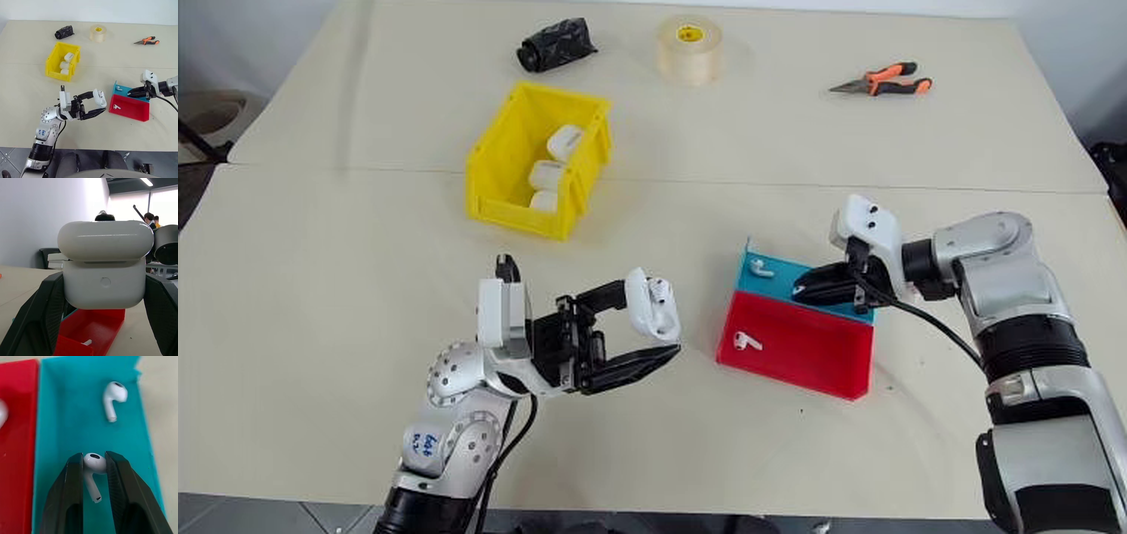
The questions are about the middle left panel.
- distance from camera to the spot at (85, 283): 84 millimeters
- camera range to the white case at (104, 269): 85 millimeters
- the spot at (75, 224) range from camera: 77 millimeters
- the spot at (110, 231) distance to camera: 73 millimeters
